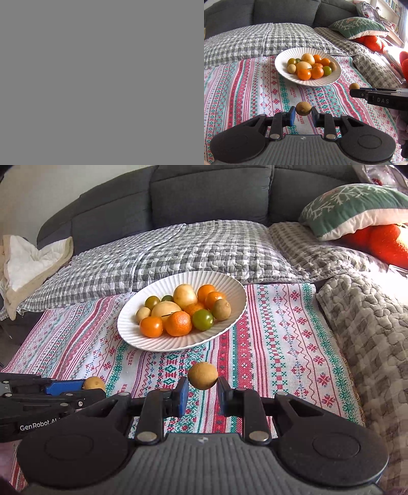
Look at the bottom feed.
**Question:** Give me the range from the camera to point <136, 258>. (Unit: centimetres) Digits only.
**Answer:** 43.1

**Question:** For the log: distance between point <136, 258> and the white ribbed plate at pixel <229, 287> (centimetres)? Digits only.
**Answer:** 27.1

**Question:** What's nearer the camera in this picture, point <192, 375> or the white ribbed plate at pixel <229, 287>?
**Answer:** point <192, 375>

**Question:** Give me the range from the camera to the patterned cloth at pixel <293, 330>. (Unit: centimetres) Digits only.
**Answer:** 25.5

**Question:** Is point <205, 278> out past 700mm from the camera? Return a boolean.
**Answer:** false

